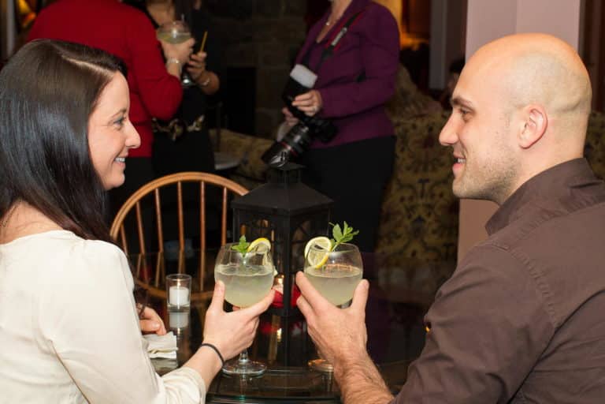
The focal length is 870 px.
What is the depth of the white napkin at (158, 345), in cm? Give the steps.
Edges: (145, 344), (177, 344)
True size ≈ 6.3 cm
Size in pixels = 177 - 145 = 32 px
Depth = focal length * true size / size in pixels = 870 * 6.3 / 32 = 171.3 cm
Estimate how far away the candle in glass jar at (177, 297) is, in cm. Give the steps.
Edges: (168, 296), (189, 296)
True size ≈ 5.0 cm
Size in pixels = 189 - 168 = 21 px
Depth = focal length * true size / size in pixels = 870 * 5.0 / 21 = 207.1 cm
